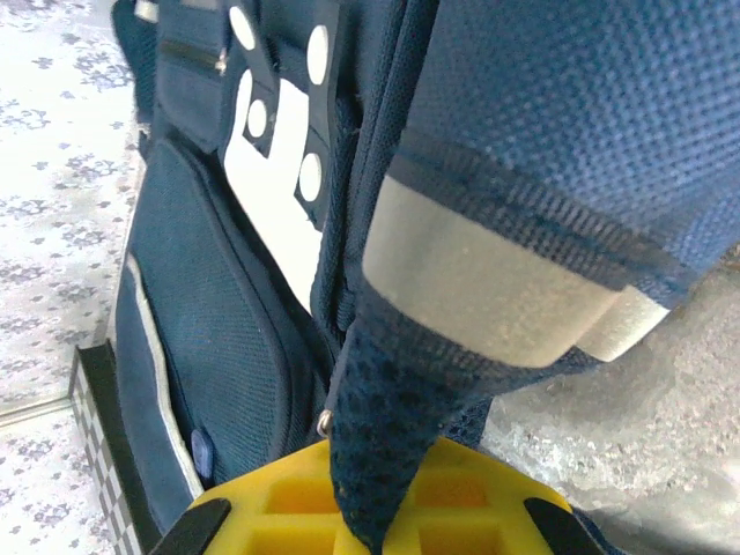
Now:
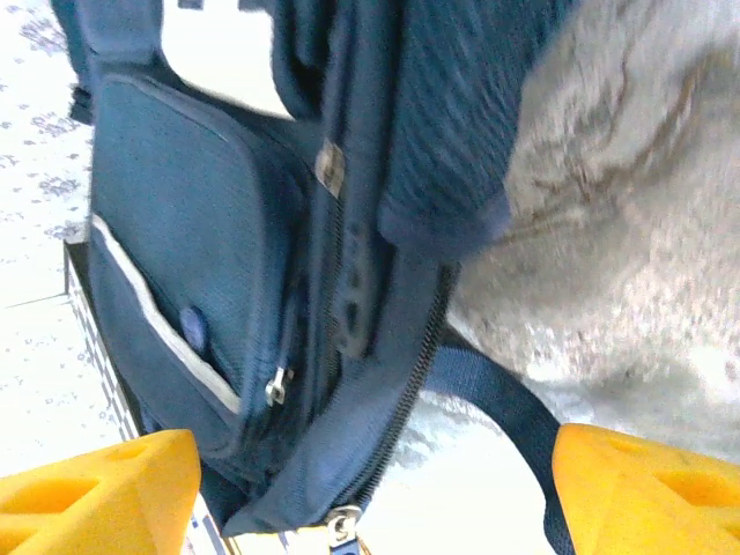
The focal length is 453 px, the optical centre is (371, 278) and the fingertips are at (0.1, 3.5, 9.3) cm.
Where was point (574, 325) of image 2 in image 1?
[613, 438]
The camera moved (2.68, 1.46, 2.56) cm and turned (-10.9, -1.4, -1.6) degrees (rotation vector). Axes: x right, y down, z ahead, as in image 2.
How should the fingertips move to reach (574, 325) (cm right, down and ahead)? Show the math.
Match in image 1: (613, 438)
Lens distortion: small
With the camera's turn undone = (613, 438) rotated by (10.9, 1.4, 1.6) degrees = (612, 354)
Parallax in x = 612 - 574 = 38 px
Pixels from centre = 612 - 371 = 241 px
Depth = (focal length · move right - pixels from centre · move ahead) / parallax = (453 · 2.68 - 241 · 2.56) / 38 = (1214.04 - 616.96) / 38 = 597.08 / 38 = 15.7 cm
Right of the camera = (x - centre x) · depth / focal length = (574 - 371) · 15.7 / 453 = 7.0 cm
Down from the camera = (y - centre y) · depth / focal length = (325 - 278) · 15.7 / 453 = 1.6 cm
Offset = (right, down, depth) - fingertips = (7.0, 1.6, 15.7) - (0.1, 3.5, 9.3) = (6.9, -1.9, 6.4) cm
Would the fingertips close on that exact spot? no
